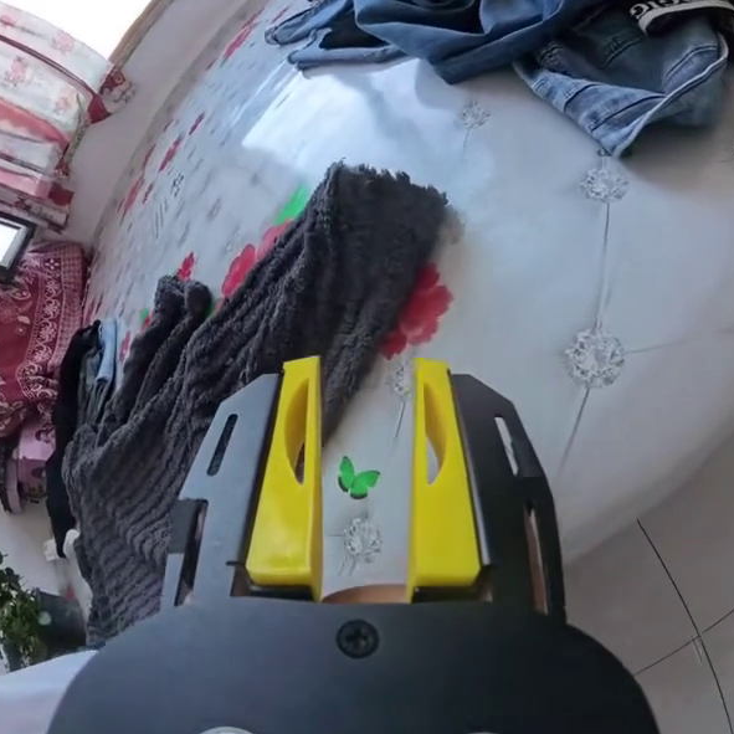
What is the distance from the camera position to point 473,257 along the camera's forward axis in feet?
0.743

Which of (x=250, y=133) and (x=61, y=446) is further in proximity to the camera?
(x=61, y=446)

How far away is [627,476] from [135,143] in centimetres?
198.7

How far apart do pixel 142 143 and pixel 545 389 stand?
1.903 metres

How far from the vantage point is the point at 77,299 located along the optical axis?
50.12 inches

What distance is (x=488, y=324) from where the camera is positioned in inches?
8.29

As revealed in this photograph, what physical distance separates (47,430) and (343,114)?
4.643 ft

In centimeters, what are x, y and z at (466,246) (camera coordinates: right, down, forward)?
(7.0, -8.4, 23.1)

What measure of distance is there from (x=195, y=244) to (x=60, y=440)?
0.692 meters

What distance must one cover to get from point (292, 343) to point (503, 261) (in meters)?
0.168

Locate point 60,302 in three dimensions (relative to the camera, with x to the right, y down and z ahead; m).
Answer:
(-1.390, -0.302, 1.204)

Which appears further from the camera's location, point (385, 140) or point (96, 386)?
point (96, 386)

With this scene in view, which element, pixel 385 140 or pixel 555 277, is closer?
pixel 555 277

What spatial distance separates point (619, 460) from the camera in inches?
5.91

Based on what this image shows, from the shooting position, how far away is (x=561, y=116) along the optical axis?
0.202 meters

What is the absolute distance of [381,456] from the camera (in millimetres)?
232

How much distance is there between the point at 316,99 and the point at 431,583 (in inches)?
22.07

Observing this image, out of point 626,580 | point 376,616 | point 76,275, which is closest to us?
point 376,616

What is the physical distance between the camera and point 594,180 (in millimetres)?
184

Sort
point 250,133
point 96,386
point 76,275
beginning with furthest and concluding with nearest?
1. point 76,275
2. point 96,386
3. point 250,133

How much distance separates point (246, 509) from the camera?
0.069 metres

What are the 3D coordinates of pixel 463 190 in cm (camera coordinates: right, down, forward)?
(7.4, -13.3, 24.1)

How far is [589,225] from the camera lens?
0.182m
